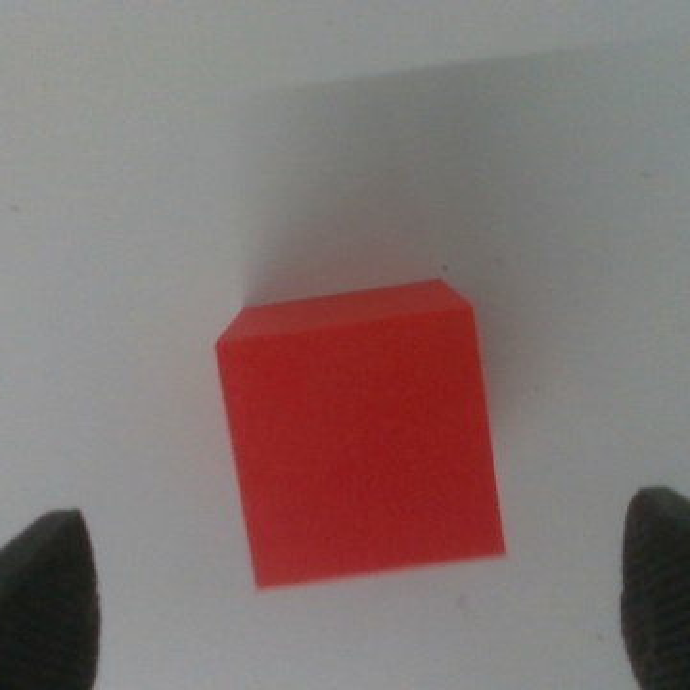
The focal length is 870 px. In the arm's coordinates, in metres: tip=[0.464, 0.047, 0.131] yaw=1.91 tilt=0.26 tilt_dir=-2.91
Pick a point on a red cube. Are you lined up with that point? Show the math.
Red cube: pixel (351, 367)
Where the gripper would land: (352, 486)
Error right in the image: about 0.000 m
Error up in the image: about 0.023 m
Image right, in the arm's axes = (cos(yaw), sin(yaw)) = (cos(1.91), sin(1.91)) = (-0.333, 0.943)
Image up, in the arm's axes = (-sin(yaw), cos(yaw)) = (-0.943, -0.333)
Move = error right * image right + error up * image up = 0.000 * (-0.333, 0.943) + 0.023 * (-0.943, -0.333) = (-0.022, -0.008) m
New position = tip + move = (0.464, 0.047) + (-0.022, -0.008) = (0.442, 0.039) m
Length of the move = sqrt((-0.022)^2 + (-0.008)^2) = 0.023 m
Lined up (within 0.02 m)? 0.023 >= 0.02, so no
